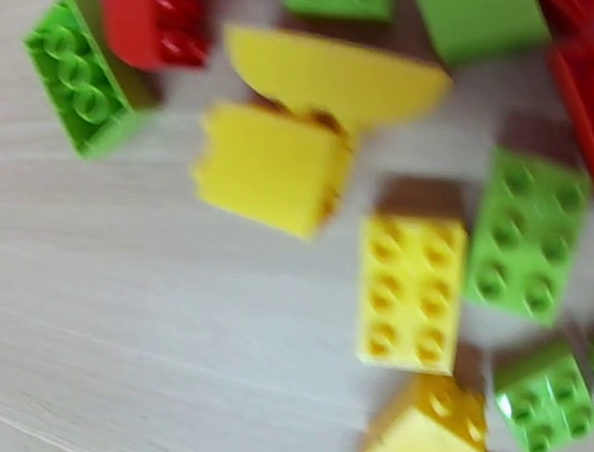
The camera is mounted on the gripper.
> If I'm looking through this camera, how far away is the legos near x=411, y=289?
148mm
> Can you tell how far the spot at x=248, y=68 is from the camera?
137mm
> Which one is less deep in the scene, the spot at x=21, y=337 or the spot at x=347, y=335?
The spot at x=347, y=335
